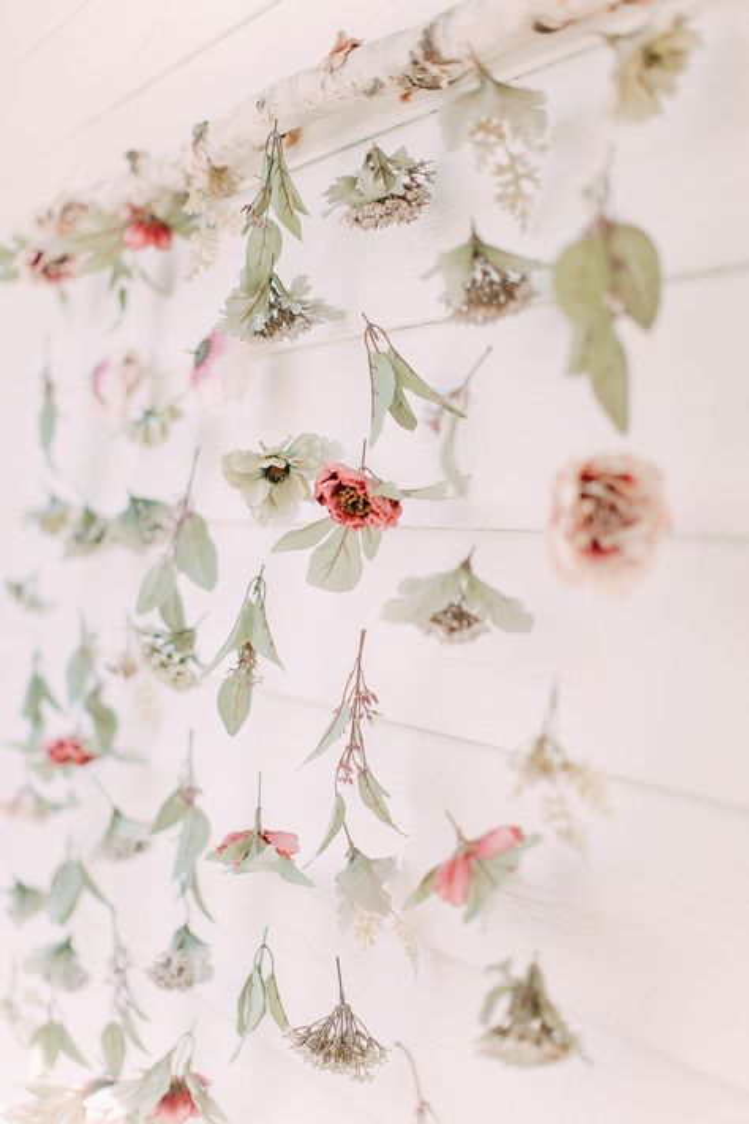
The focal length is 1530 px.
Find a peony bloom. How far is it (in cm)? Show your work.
Location: (607, 519)
Edges: (591, 580), (624, 454)
Size in pixels = √((624 - 591)² + (580 - 454)²) = 130 px
True size ≈ 8.5 cm
Depth = focal length × true size / size in pixels = 1530 × 8.5 / 130 = 100.0 cm
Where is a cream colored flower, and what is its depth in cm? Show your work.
Location: (277, 475)
Edges: (237, 490), (338, 448)
Size in pixels = √((338 - 237)² + (490 - 448)²) = 109 px
True size ≈ 8.8 cm
Depth = focal length × true size / size in pixels = 1530 × 8.8 / 109 = 123.5 cm
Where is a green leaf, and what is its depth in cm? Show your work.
Location: (634, 272)
Edges: (623, 225), (648, 326)
Size in pixels = √((648 - 623)² + (326 - 225)²) = 104 px
True size ≈ 6.7 cm
Depth = focal length × true size / size in pixels = 1530 × 6.7 / 104 = 98.6 cm
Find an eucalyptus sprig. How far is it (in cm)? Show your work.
Location: (602, 301)
Edges: (609, 218), (617, 427)
Size in pixels = √((617 - 609)² + (427 - 218)²) = 209 px
True size ≈ 13.3 cm
Depth = focal length × true size / size in pixels = 1530 × 13.3 / 209 = 97.4 cm
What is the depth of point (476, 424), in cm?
115.4
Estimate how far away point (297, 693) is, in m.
1.30
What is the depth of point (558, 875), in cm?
109.6
